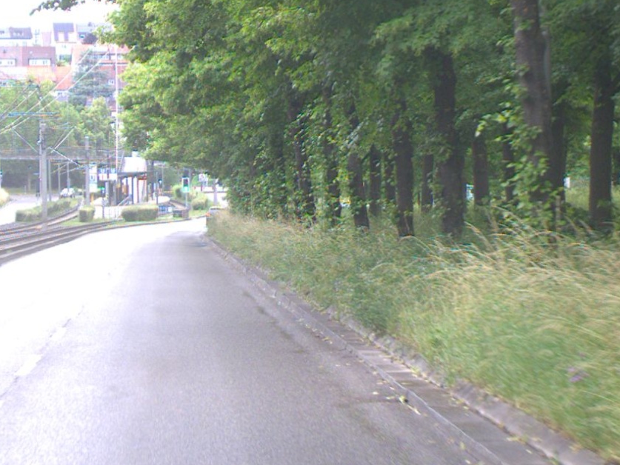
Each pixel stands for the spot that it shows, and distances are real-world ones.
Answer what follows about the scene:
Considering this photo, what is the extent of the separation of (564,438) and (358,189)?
122 ft

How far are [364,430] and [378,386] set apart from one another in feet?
13.5

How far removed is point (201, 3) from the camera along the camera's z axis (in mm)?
31593

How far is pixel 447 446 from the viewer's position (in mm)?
16065

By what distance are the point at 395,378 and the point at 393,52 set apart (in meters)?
8.62

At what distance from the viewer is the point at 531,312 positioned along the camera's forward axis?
18486mm

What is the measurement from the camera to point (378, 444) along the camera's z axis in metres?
16.2

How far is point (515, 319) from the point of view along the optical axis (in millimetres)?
17821

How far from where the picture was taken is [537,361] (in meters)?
16.1

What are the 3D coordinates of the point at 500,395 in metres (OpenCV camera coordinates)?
(1.31, 1.11, 17.53)

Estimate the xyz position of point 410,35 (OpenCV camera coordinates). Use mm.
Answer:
(1140, -2238, 29100)

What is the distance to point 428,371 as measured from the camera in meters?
21.9

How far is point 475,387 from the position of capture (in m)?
19.1

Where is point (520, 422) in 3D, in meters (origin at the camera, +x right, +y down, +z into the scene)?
(1.35, 1.22, 16.44)

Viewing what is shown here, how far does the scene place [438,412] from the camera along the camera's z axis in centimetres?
1845

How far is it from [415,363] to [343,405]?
3.82 m
